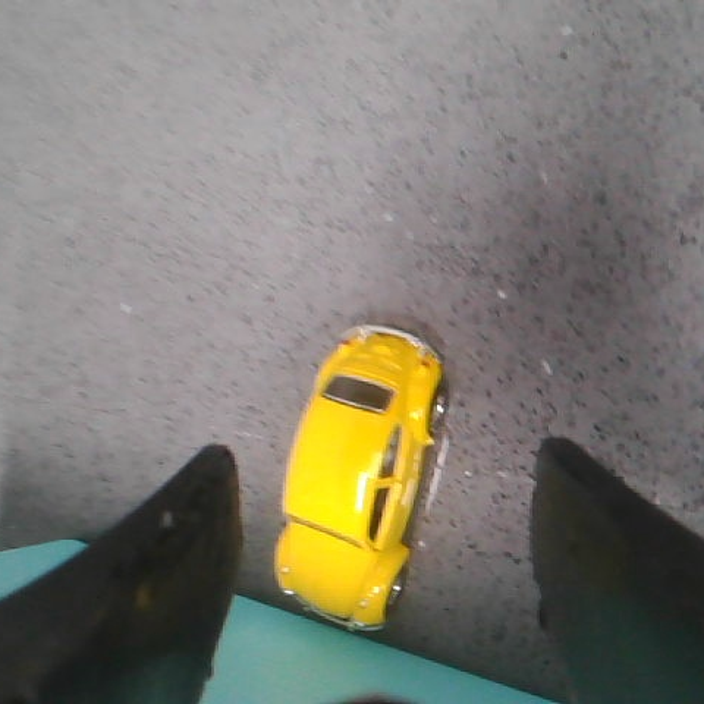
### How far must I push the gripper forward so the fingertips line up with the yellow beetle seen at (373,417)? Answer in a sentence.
The along-axis distance from the fingertips to the yellow beetle seen at (373,417) works out to 4.7 inches.

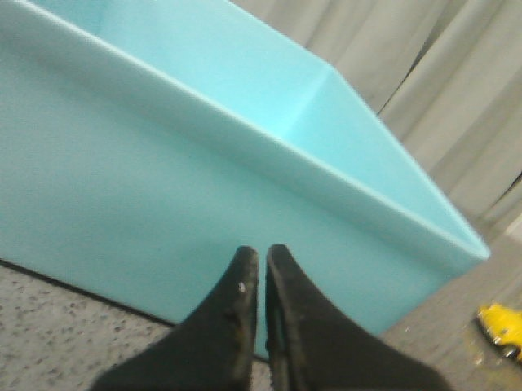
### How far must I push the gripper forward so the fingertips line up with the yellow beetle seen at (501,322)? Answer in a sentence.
The along-axis distance from the fingertips to the yellow beetle seen at (501,322) works out to 8.1 inches.

